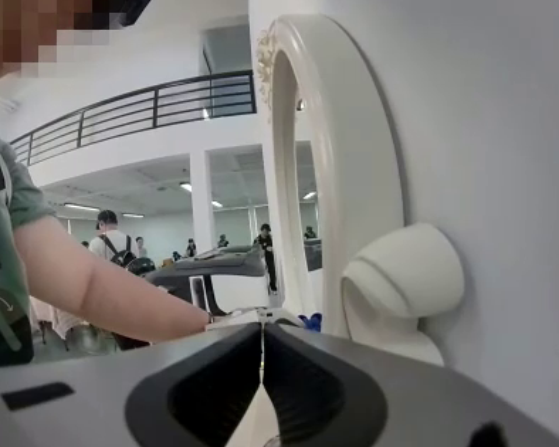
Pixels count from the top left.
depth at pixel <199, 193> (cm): 269
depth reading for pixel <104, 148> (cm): 258
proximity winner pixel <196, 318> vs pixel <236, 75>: pixel <196, 318>
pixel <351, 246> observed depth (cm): 17
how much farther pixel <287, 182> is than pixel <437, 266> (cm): 52
